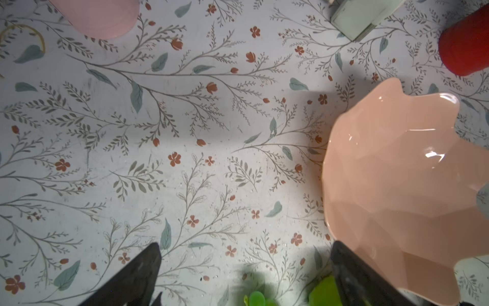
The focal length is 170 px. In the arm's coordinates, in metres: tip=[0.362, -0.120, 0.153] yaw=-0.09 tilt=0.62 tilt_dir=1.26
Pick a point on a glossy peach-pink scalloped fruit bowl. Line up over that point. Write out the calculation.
Glossy peach-pink scalloped fruit bowl: at (405, 175)
Going straight down, the gripper lands at: (226, 208)
Gap right in the image ≈ 0.266 m
Gap up in the image ≈ 0.041 m
Image right, in the arm's axes = (cos(yaw), sin(yaw)) = (cos(-0.09), sin(-0.09)) = (0.996, -0.090)
Image up, in the arm's axes = (-sin(yaw), cos(yaw)) = (0.090, 0.996)
Move = gap right * image right + gap up * image up = 0.266 * (0.996, -0.090) + 0.041 * (0.090, 0.996) = (0.269, 0.017) m
Target = tip + move = (0.362, -0.120) + (0.269, 0.017) = (0.631, -0.103) m
Length of the move = sqrt(0.269^2 + 0.017^2) = 0.270 m
Lined up before the move (within 0.02 m)? 0.270 >= 0.02, so no
